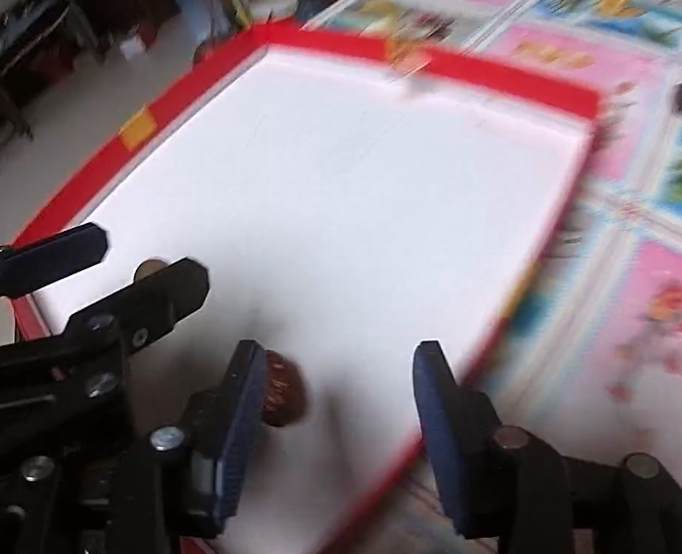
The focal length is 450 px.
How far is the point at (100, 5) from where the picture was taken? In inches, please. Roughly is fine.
Around 122 in.

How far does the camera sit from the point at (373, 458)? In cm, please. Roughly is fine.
Around 15 cm.

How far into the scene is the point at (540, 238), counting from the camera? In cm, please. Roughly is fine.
Around 18 cm.

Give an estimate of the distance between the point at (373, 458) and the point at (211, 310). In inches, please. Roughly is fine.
Around 4 in.

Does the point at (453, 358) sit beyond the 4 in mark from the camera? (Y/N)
Y.

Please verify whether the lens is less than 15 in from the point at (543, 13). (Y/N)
Y.

